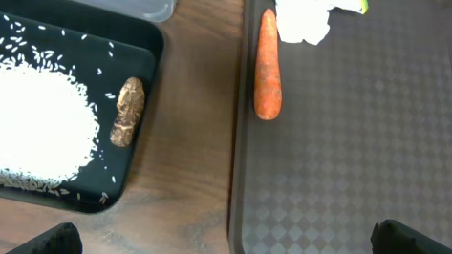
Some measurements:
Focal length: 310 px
[request] Were the black tray at pixel [366, 157] exchanged with an item placed at the very middle of the picture, in which direction, left or right, would the item be carried?
[reply] right
[request] Hooking the black tray at pixel [366, 157] and towing it leftward across the picture would take it which way, toward the centre or away from the centre?
[reply] toward the centre
